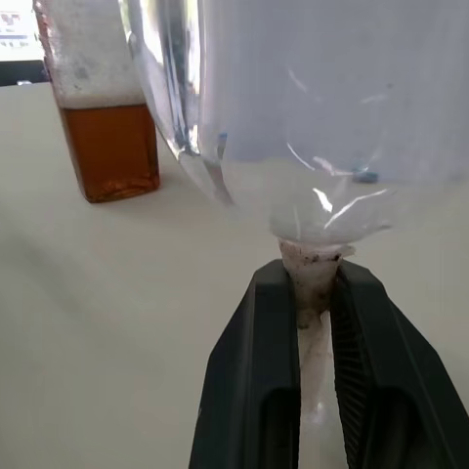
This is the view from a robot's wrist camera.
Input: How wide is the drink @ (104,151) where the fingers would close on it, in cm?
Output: 5.3 cm.
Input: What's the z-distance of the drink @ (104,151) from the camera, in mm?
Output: 248 mm.
